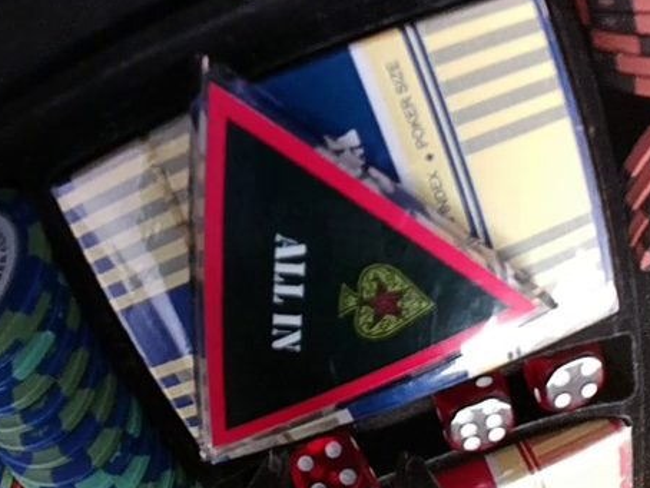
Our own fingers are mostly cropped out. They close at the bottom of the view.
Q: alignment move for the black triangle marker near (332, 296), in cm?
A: Left: 0.2 cm, up: 4.7 cm
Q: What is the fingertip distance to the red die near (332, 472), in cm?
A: 0.3 cm
